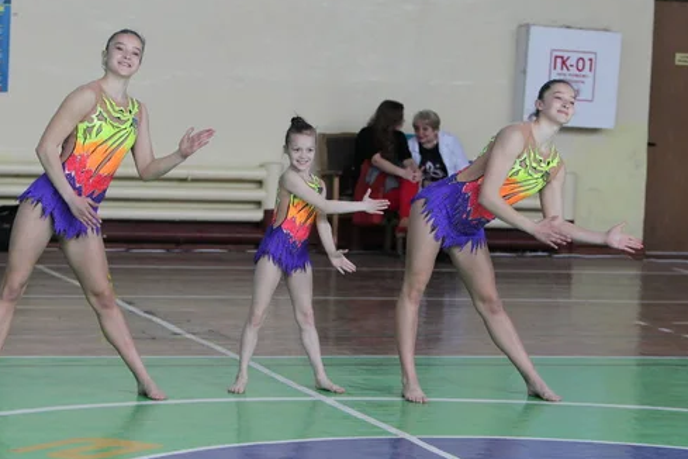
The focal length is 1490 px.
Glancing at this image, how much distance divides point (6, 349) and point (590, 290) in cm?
632

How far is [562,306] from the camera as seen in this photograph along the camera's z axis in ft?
38.8

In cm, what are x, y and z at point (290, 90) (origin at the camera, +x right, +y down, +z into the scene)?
(-58, -149, 1597)

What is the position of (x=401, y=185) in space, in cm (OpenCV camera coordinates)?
(58, -45, 1502)

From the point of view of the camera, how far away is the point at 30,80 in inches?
598

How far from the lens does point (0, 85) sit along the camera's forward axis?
15.1m

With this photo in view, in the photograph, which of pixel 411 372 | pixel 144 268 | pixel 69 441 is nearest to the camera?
pixel 69 441

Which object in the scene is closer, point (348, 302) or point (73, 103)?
point (73, 103)

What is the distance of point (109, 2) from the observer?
15.3 metres

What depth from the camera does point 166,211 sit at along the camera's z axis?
51.1 ft

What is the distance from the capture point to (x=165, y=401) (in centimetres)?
696

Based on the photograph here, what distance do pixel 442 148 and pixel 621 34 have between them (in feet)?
9.95

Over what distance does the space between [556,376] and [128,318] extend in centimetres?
323

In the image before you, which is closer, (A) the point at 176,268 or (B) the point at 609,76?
(A) the point at 176,268

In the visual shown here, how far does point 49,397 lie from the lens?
273 inches

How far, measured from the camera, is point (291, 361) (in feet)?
27.8

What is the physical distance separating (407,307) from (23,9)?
9.00 meters

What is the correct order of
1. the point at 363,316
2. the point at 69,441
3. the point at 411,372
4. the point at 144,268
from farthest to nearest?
the point at 144,268 > the point at 363,316 > the point at 411,372 > the point at 69,441

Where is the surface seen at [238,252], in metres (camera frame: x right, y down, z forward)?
(-1.13, 0.25, 15.93)

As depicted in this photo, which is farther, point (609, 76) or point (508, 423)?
point (609, 76)

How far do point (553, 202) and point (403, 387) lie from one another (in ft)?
3.86

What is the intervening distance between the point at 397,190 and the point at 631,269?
8.77 ft

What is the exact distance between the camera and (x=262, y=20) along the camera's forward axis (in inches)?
624
